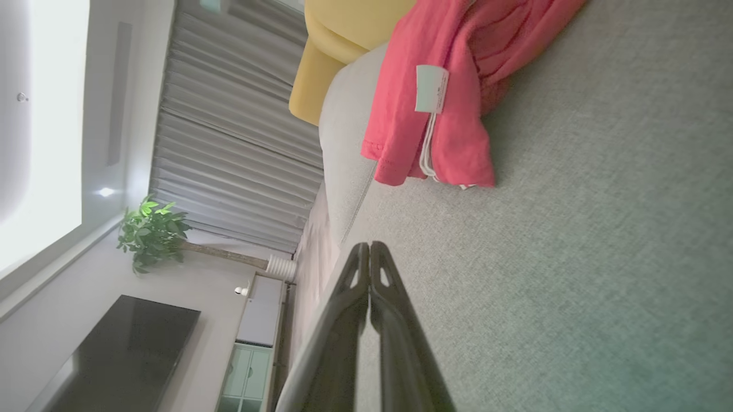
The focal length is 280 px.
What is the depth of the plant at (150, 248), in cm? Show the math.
Physical size ~ 74.7 cm
Endpoints: (144, 273), (161, 207)
Size in the image = sqrt((161 - 144)**2 + (273 - 207)**2) = 68 px
Depth = focal length * physical size / size in the image = 280 * 74.7 / 68 = 307.6 cm
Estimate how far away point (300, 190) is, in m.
3.938
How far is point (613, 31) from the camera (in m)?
0.134
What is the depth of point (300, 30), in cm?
305.6
